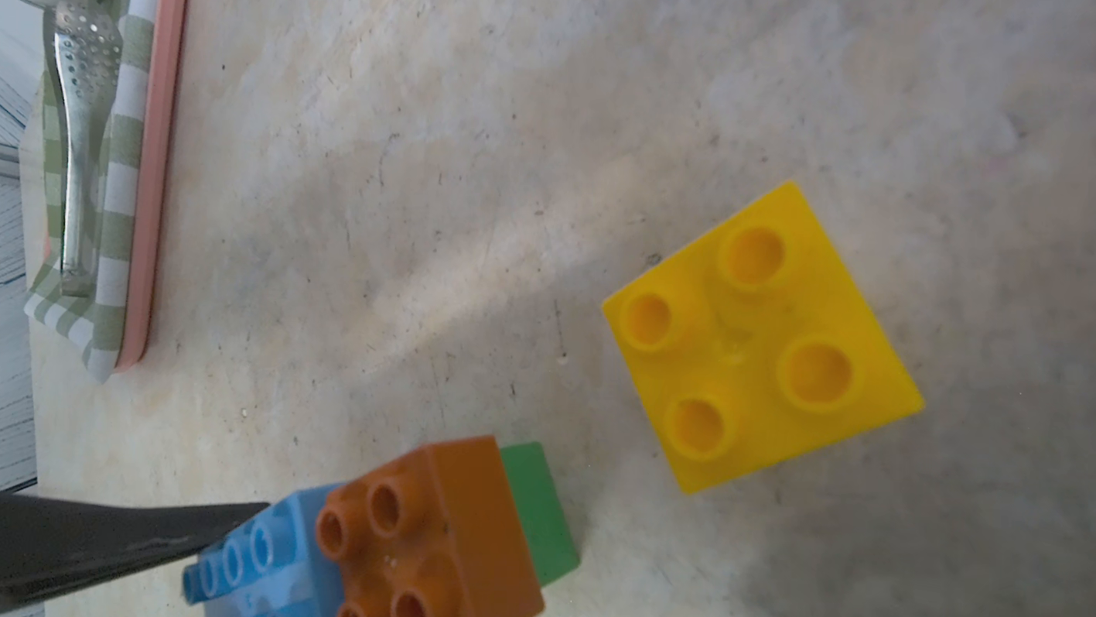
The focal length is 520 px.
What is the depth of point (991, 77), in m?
0.083
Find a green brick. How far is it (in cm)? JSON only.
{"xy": [543, 522], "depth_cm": 12.2}
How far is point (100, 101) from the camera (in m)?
0.328
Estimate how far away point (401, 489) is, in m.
0.082
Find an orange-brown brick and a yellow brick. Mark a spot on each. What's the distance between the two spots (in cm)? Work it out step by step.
Orange-brown brick: pixel (419, 532), depth: about 8.5 cm
Yellow brick: pixel (759, 358), depth: about 6.9 cm
Offset in the image plane: about 5.4 cm
Depth offset = 8.5 - 6.9 = 1.6 cm
Distance = sqrt(offset in the image plane^2 + depth offset^2) = sqrt(5.4^2 + 1.6^2) = 5.6 cm
